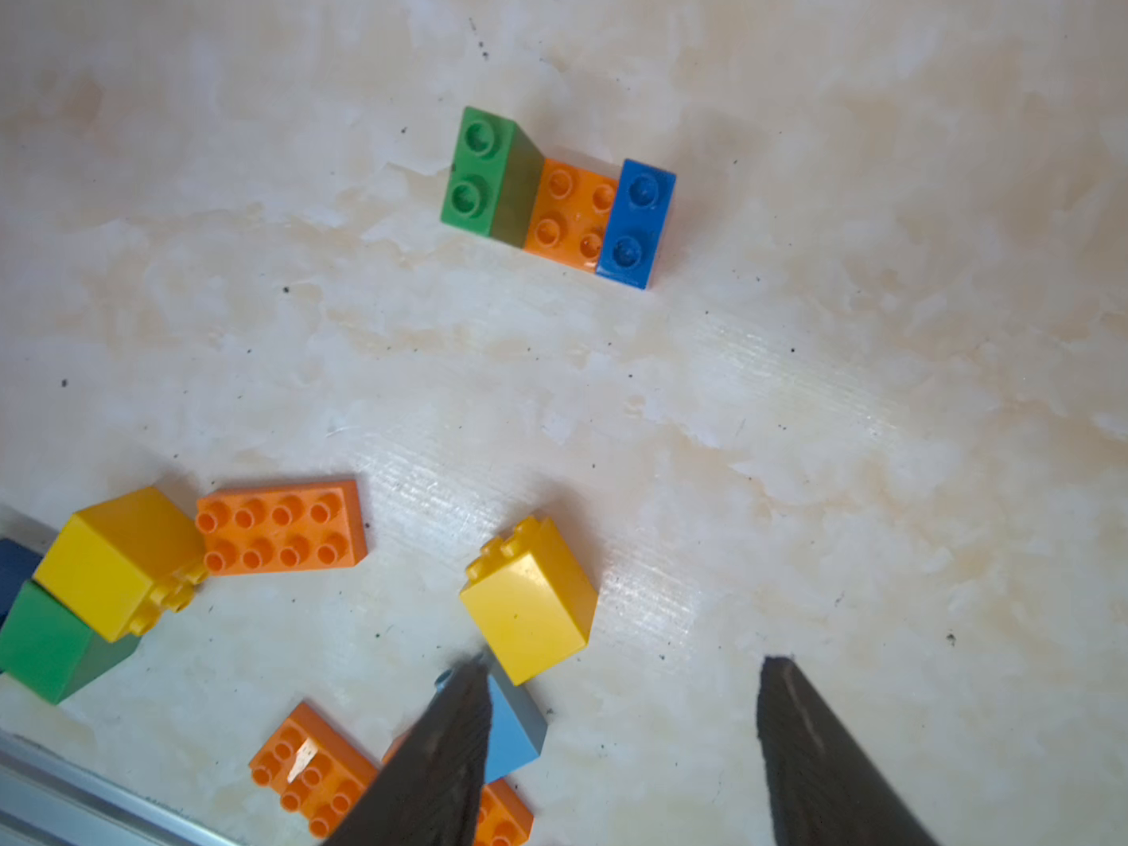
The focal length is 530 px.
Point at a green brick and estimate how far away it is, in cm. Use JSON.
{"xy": [51, 653], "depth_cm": 20.8}
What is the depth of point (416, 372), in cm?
21.3
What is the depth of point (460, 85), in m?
0.20
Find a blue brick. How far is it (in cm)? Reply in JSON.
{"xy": [634, 231], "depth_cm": 15.5}
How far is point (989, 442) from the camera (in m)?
0.20
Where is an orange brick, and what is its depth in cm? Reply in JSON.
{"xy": [294, 527], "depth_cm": 21.7}
